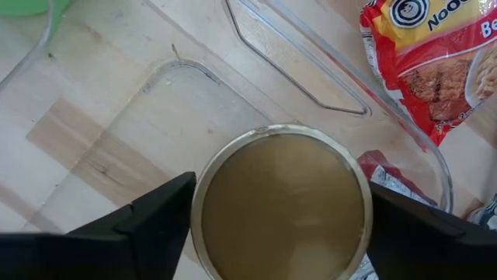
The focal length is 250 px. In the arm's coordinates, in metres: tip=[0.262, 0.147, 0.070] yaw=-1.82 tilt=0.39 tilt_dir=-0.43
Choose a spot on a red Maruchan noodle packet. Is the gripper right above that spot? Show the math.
Red Maruchan noodle packet: pixel (429, 37)
Where the gripper would land: (273, 184)
Gap right in the picture ≈ 0.113 m
Gap up in the picture ≈ 0.090 m
Picture right, in the arm's axes = (cos(yaw), sin(yaw)) = (cos(-1.82), sin(-1.82)) = (-0.247, -0.969)
Picture up, in the arm's axes = (-sin(yaw), cos(yaw)) = (0.969, -0.247)
Move = gap right × picture right + gap up × picture up = 0.113 × (-0.247, -0.969) + 0.090 × (0.969, -0.247) = (0.059, -0.132) m
New position = tip + move = (0.262, 0.147) + (0.059, -0.132) = (0.321, 0.015) m
Length of the move = √(0.059² + (-0.132)²) = 0.145 m
Lined up (within 0.02 m)? 0.145 ≥ 0.02, so no
